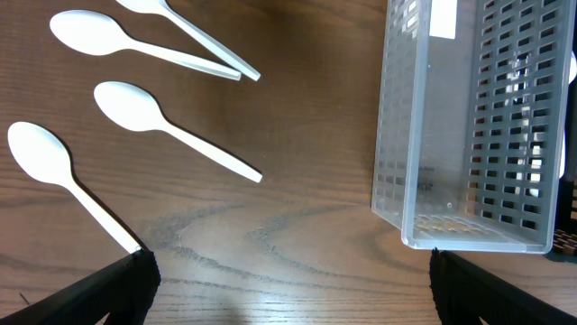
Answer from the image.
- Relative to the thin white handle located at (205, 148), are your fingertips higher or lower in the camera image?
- lower
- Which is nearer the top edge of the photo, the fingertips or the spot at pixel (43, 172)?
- the spot at pixel (43, 172)
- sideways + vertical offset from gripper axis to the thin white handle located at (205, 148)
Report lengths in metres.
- left: 0.080 m / down: 0.036 m
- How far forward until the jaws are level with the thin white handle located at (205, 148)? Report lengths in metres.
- 0.182 m
